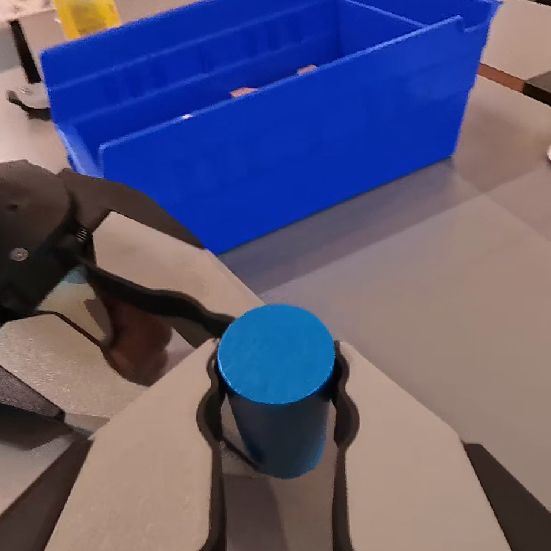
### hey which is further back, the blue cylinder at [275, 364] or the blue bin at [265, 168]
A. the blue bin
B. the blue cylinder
A

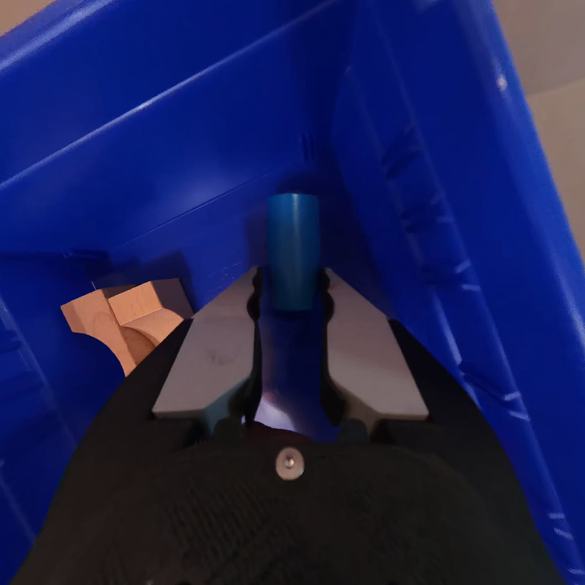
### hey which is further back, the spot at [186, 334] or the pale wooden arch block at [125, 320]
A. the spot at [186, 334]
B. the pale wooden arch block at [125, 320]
B

